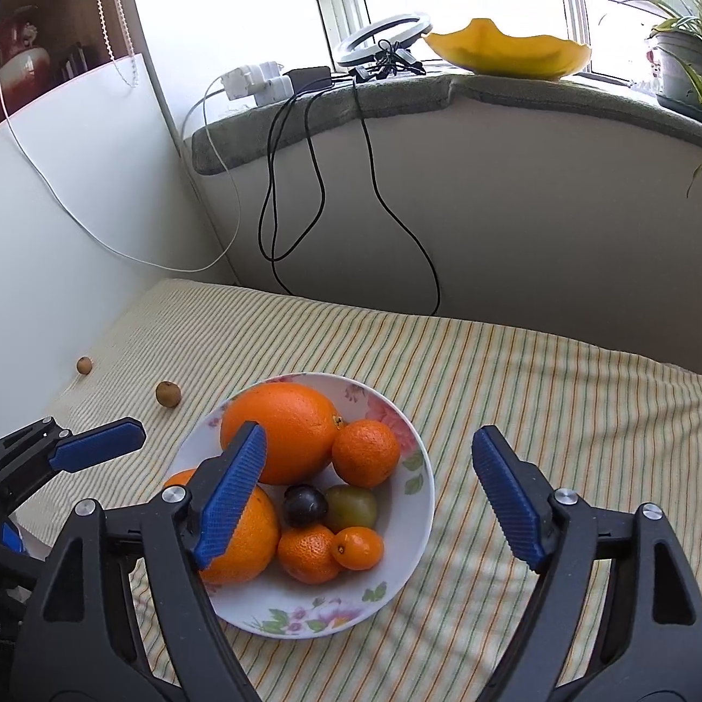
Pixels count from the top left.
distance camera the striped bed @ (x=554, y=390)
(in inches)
8.7 in.
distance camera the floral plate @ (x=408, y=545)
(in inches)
5.9 in.
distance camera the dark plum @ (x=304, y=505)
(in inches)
6.2 in.
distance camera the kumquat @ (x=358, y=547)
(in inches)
5.5 in.
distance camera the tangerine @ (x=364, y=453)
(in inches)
6.6 in.
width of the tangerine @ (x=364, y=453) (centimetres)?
3.7 cm.
